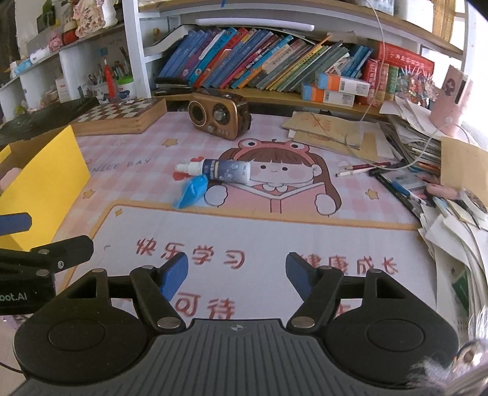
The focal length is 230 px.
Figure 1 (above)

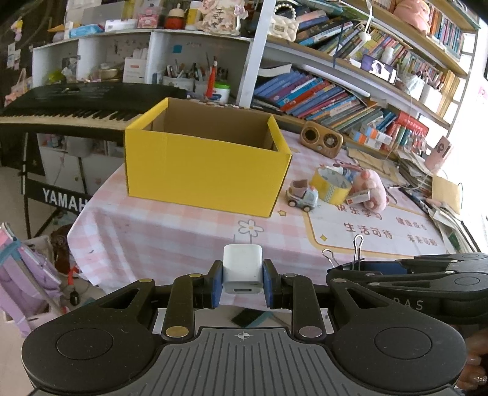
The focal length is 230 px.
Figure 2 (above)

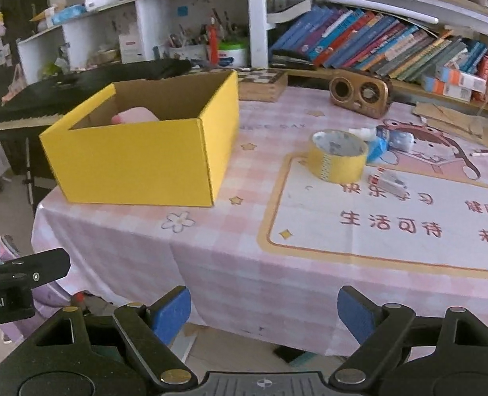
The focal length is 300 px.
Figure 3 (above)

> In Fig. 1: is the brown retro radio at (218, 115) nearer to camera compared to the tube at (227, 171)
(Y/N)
N
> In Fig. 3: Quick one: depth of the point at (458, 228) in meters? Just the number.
0.311
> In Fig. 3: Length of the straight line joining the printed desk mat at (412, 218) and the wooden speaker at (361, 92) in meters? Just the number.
0.347
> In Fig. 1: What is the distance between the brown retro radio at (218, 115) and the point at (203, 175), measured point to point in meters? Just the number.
0.166
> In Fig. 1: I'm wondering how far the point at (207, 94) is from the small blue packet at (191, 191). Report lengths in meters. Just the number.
0.247
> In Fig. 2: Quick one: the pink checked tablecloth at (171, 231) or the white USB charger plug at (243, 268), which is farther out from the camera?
pink checked tablecloth
